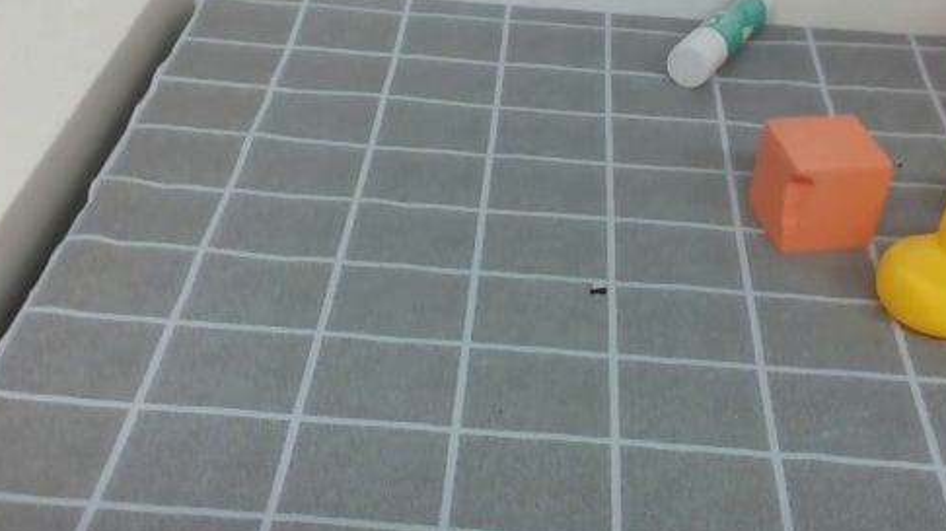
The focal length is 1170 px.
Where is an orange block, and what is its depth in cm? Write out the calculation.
Pixel: (822, 170)
Endpoints: (751, 187), (887, 181)
Apparent span = sqrt((887 - 751)^2 + (187 - 181)^2) = 136 px
Actual span: about 5.2 cm
Distance from the camera = focal length * actual span / apparent span = 1170 * 5.2 / 136 = 44.7 cm
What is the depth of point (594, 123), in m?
0.513
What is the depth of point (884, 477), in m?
0.358
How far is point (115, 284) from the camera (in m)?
0.415
